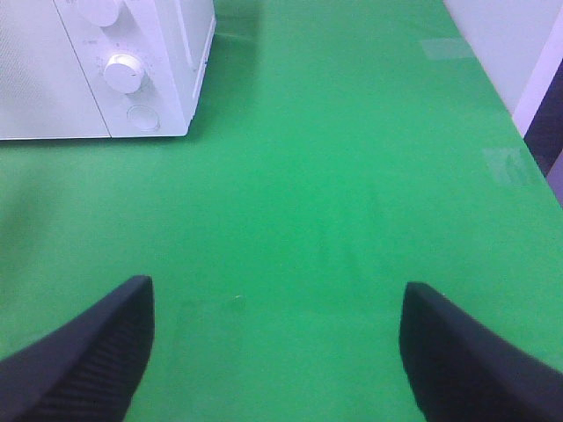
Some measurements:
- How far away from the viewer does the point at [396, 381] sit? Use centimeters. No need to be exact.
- 35 centimeters.
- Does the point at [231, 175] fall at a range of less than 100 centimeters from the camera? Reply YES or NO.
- YES.
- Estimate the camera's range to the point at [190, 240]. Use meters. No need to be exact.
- 0.44 meters.
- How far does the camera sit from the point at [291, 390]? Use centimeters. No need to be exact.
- 34 centimeters.
